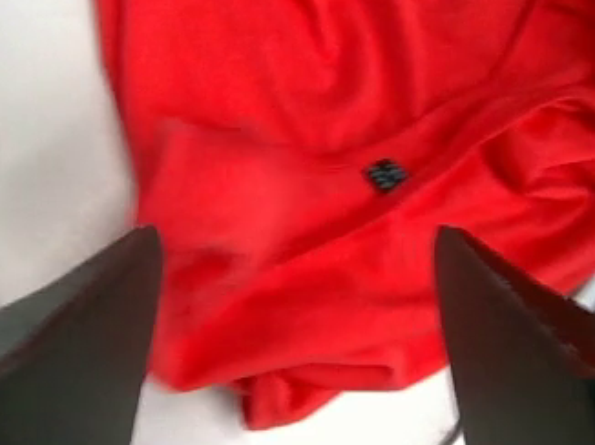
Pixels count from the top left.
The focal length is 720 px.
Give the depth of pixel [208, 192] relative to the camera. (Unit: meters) Depth: 0.291 m.
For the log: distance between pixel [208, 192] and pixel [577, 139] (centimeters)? Just about 18.7 cm.
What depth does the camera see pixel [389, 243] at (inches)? Somewhere near 12.5 in.
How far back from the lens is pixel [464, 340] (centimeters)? It's about 12.7 cm away.
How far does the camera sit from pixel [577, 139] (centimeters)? The depth is 35.0 cm.
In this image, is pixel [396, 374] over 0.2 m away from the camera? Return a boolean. true
